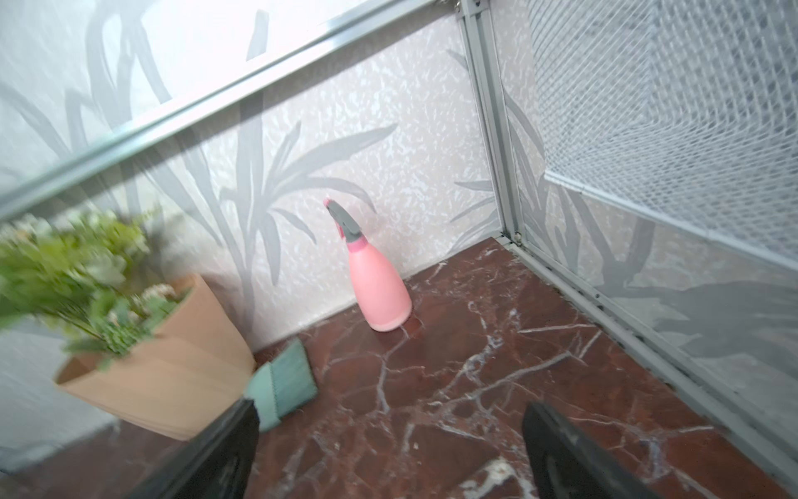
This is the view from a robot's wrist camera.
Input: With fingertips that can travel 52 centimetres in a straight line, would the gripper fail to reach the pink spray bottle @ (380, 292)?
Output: No
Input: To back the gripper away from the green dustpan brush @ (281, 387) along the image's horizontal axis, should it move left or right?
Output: Right
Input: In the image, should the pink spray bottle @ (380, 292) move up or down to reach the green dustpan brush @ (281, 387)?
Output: Down
